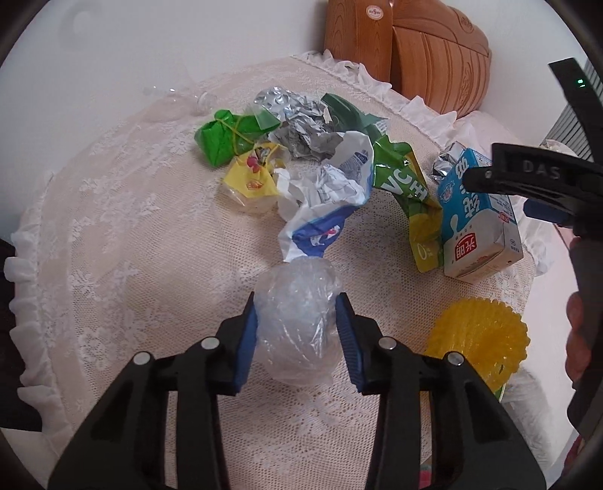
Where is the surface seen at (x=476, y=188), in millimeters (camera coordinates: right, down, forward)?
(123, -39, 120)

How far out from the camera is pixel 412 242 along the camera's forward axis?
0.508 feet

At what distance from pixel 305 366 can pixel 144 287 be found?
0.14 m

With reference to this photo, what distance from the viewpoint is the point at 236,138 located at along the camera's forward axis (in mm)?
195

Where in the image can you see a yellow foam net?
[479, 339]

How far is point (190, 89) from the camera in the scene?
311 millimetres

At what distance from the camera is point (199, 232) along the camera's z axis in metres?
0.18

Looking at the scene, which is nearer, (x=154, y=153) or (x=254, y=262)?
(x=254, y=262)

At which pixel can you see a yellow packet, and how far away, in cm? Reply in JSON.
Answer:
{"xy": [253, 177], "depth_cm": 17.9}

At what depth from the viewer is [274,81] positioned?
1.040 feet

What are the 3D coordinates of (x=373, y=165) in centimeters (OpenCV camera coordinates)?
(4.7, -4.9, 13.1)

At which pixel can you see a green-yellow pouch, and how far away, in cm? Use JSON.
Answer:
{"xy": [407, 185], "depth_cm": 15.3}

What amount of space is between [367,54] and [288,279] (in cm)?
50.1

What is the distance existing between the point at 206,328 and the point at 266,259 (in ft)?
0.23

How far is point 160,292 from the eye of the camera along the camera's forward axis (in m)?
0.16

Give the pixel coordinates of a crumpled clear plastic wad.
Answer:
[298,320]

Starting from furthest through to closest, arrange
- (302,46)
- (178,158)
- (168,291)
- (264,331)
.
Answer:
(302,46) → (178,158) → (168,291) → (264,331)

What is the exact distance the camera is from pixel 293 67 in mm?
351

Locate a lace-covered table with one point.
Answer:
[113,234]

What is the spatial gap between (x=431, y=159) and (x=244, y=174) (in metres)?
0.22

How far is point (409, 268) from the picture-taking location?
0.17 meters

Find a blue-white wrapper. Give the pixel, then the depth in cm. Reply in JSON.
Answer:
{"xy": [324, 204], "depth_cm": 13.2}

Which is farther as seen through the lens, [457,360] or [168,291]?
[168,291]
